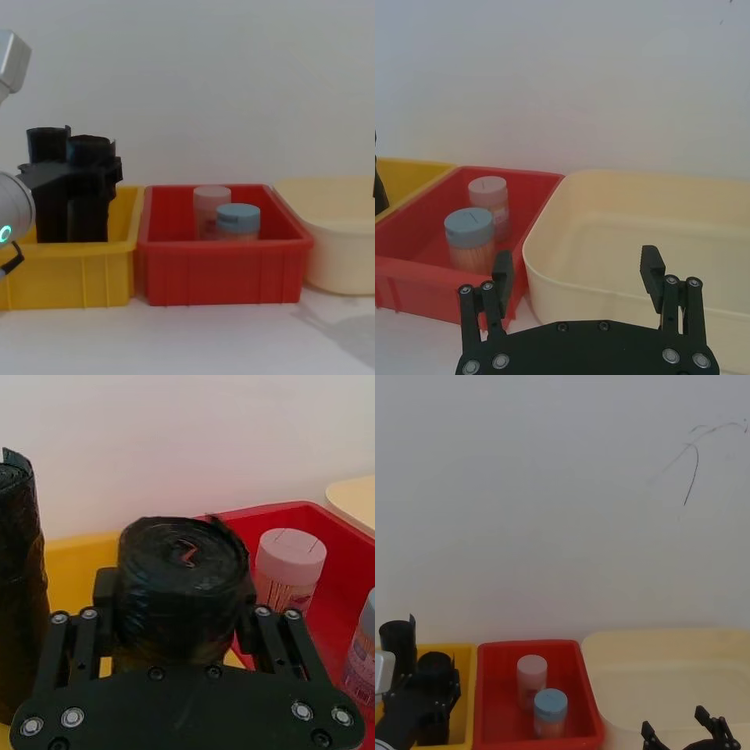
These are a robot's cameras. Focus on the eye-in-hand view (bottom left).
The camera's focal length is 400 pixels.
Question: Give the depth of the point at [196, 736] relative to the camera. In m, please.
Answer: Estimated at 0.098 meters.

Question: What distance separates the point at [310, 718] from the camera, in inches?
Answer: 4.1 inches from the camera.

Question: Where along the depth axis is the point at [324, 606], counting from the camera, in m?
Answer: It's 0.370 meters away.

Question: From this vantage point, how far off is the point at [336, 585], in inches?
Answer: 14.8 inches from the camera.

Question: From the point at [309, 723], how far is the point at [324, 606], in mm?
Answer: 282 millimeters or so.

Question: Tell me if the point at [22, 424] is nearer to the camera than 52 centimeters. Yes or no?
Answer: yes

